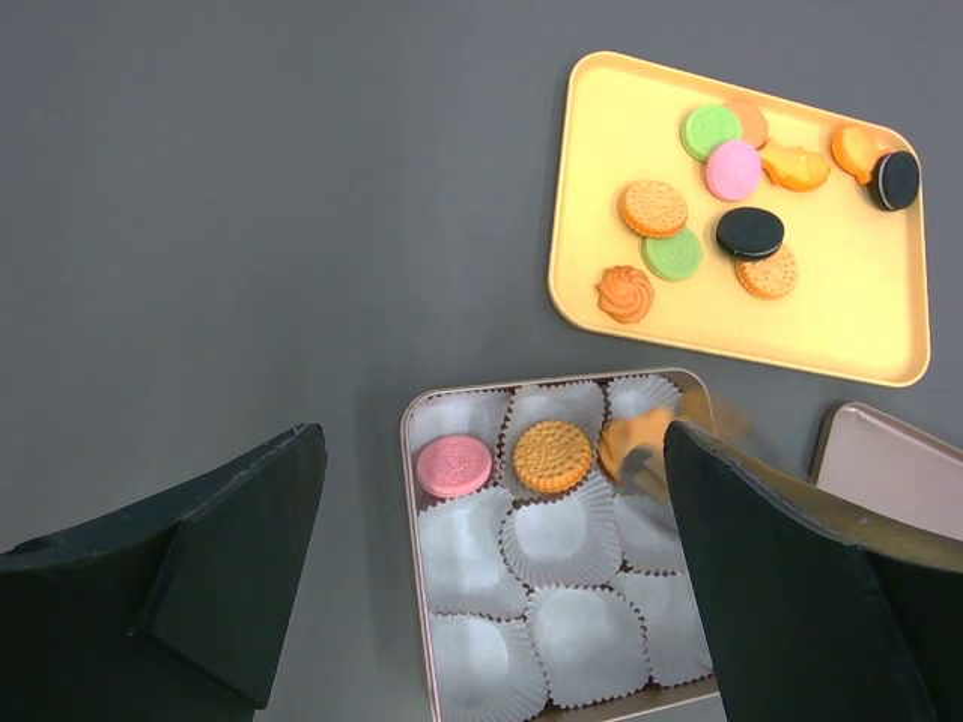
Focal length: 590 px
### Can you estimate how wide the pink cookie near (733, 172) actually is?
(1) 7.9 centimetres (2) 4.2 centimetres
(2) 4.2 centimetres

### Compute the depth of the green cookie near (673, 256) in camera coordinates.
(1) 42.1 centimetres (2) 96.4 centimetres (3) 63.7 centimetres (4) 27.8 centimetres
(1) 42.1 centimetres

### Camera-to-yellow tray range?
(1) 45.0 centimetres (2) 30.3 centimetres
(1) 45.0 centimetres

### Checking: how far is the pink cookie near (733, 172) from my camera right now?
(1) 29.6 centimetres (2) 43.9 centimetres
(2) 43.9 centimetres

